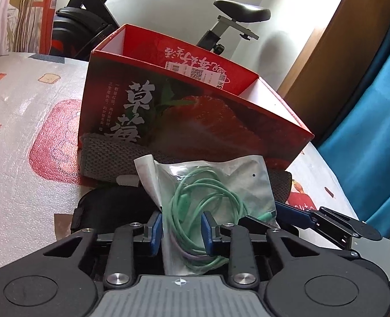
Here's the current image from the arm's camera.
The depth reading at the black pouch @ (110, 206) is 15.7cm.
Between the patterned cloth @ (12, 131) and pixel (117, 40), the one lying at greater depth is pixel (117, 40).
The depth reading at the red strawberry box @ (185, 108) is 22.5cm.
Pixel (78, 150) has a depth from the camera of 24.0cm.
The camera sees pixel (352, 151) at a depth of 51.2cm.
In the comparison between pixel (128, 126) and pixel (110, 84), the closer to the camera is pixel (110, 84).
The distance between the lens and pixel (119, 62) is 18.0cm.
